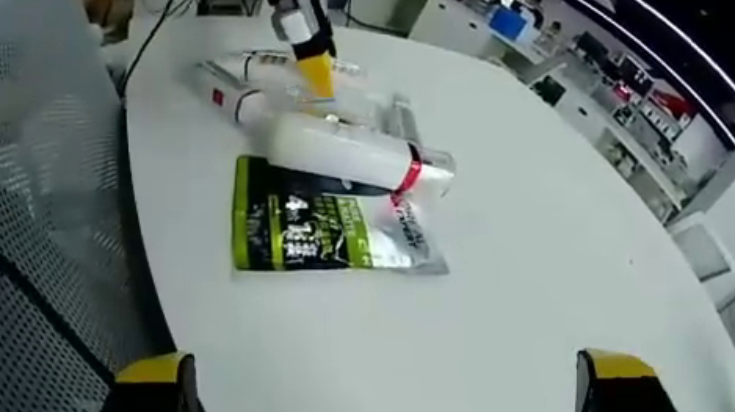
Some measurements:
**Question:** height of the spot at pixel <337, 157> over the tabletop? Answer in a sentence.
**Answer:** It's 1.0 in up.

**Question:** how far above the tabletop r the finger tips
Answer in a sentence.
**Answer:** The drop is 2.6 in.

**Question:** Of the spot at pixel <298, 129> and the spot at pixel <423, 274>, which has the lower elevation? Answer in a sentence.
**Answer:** The spot at pixel <423, 274> is lower.

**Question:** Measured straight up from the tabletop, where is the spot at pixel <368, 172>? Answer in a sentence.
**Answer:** Its height is 0.7 in.

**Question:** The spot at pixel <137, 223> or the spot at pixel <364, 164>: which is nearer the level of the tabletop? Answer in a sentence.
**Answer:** It's the spot at pixel <137, 223>.

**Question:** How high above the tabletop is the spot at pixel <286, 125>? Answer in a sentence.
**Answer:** It's 1.4 in up.

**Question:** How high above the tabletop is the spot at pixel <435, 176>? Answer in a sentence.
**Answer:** Its height is 1.1 in.

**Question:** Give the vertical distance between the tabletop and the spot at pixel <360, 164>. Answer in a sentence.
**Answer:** It's 0.9 in up.

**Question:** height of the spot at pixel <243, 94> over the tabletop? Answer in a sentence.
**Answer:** It's 1.1 in up.

